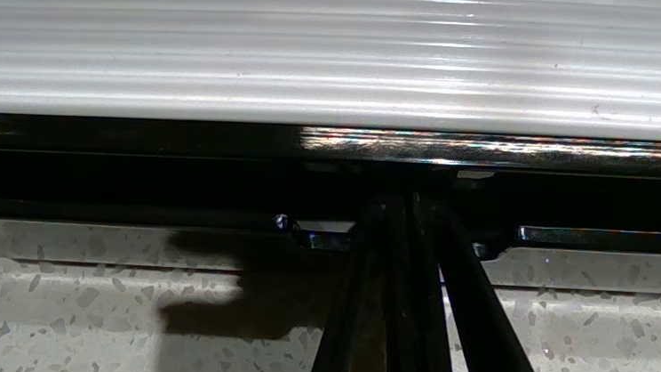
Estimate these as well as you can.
> How far is the spot at pixel (273, 312) from where the picture was taken? A rough figure will do.
Roughly 17 cm
> When you look at this photo, can you tell me which of the two, the spot at pixel (522, 41) or the spot at pixel (93, 254), is positioned farther away from the camera that took it?
The spot at pixel (93, 254)
> how about the spot at pixel (540, 88), is it farther than 4.7 cm from the camera
Yes or no?
Yes
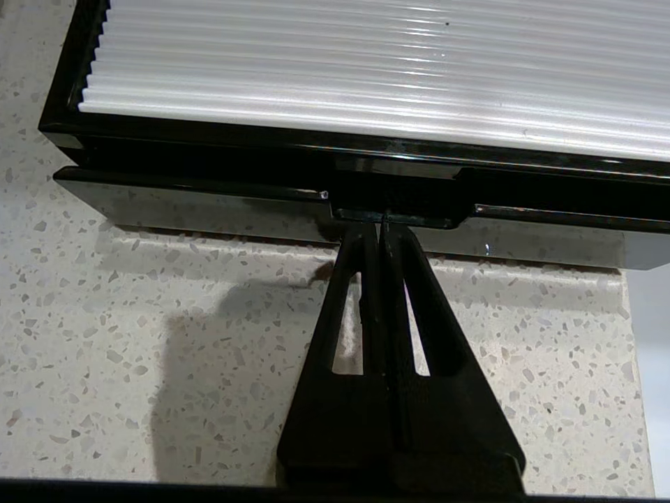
> How far is the spot at pixel (2, 328) from where the picture was taken? A rough figure will do.
Roughly 18 cm
> When you look at this photo, can you tell me which of the two, the spot at pixel (538, 127) or the spot at pixel (235, 344), is positioned farther away from the camera that took it?
The spot at pixel (235, 344)
> how about the spot at pixel (481, 343), is it farther than 10 cm from the camera
Yes or no?
Yes
